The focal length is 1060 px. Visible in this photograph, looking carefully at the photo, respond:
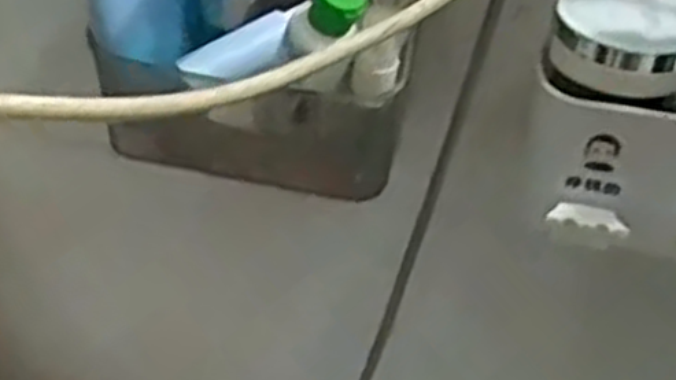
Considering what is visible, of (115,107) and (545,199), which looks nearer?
(115,107)

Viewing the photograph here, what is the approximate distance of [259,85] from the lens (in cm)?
36.0

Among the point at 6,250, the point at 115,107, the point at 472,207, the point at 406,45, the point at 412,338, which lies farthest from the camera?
the point at 6,250

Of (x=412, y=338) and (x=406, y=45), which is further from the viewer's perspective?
(x=412, y=338)

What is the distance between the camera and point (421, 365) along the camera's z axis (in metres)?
0.658

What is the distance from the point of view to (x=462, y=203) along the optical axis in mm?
585

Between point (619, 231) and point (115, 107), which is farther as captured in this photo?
point (619, 231)

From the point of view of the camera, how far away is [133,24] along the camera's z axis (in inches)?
21.21

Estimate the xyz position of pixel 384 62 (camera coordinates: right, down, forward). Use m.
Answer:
(0.022, -0.062, 0.520)

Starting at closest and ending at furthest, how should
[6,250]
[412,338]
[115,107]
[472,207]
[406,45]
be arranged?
[115,107] → [406,45] → [472,207] → [412,338] → [6,250]

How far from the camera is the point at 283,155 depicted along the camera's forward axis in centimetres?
55.6

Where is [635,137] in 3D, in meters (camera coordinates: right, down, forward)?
(0.141, -0.026, 0.529)

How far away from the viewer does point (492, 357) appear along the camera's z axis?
2.070 feet

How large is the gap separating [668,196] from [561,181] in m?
0.050

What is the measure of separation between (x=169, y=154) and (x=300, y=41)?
0.379ft

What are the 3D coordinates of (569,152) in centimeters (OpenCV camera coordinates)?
(11.4, -1.9, 54.5)

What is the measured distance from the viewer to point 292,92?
1.736 feet

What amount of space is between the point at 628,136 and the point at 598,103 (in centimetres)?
2.2

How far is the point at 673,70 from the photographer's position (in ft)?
1.681

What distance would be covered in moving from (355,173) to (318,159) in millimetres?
20

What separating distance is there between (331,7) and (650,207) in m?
0.191

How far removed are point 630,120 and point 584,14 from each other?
0.055 meters

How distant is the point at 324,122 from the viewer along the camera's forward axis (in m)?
0.535
